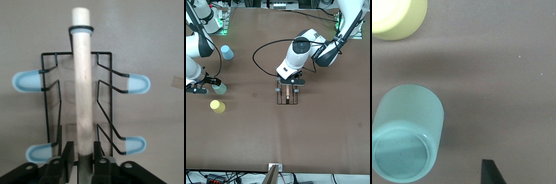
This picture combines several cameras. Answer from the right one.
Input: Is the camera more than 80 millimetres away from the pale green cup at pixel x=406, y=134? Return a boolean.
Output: true
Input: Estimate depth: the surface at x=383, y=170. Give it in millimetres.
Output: 184 millimetres
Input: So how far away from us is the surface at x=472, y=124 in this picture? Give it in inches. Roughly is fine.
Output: 11 inches
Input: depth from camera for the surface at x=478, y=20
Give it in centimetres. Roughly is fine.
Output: 24 centimetres
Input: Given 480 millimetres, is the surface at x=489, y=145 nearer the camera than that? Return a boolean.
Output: true
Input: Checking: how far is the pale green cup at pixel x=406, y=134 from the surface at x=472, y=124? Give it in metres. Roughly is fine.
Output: 0.11 metres
